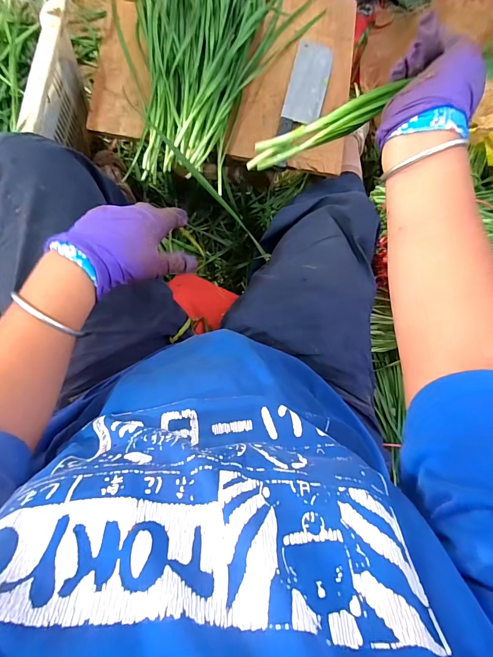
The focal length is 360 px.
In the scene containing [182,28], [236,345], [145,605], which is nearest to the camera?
[145,605]

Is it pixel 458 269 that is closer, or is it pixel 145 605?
pixel 145 605

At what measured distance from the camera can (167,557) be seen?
16.8 centimetres

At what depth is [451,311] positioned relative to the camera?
0.264m

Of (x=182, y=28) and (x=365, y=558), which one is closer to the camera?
(x=365, y=558)

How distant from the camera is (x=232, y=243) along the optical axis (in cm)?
79.5

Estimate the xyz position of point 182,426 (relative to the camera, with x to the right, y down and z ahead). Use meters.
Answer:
(-0.052, 0.081, 0.292)

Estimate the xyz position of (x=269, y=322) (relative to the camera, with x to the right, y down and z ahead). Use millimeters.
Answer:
(29, -7, 455)

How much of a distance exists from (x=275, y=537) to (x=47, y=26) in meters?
0.722

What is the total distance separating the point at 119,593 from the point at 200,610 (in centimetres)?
3.6

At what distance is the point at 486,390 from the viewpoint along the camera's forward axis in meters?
0.236

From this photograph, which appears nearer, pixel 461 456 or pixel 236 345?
pixel 461 456

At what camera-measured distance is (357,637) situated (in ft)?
0.506

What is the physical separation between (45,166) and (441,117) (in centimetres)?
39.9

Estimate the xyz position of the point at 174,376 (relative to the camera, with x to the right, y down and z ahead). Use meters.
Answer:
(-0.069, 0.047, 0.344)

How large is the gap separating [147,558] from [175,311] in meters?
0.333

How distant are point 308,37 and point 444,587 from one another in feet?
2.798

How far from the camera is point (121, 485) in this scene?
197 mm

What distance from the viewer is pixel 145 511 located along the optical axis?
0.185 metres

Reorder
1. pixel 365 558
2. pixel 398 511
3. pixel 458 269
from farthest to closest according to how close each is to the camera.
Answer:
pixel 458 269 > pixel 398 511 > pixel 365 558

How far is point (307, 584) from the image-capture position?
168 millimetres

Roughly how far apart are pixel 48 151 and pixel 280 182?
63.7cm

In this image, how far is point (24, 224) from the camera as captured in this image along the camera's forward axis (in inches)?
15.15
